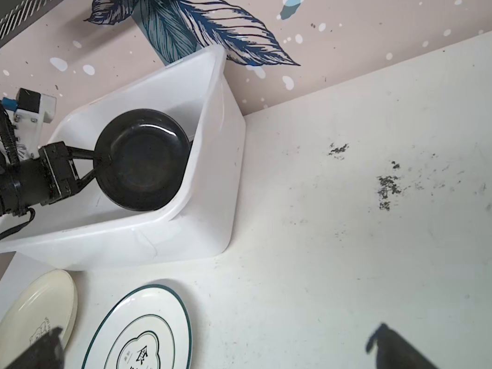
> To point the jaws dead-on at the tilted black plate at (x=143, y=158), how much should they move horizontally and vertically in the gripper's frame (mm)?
left: 120 millimeters and down: 131 millimeters
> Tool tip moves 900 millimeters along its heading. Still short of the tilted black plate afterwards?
nope
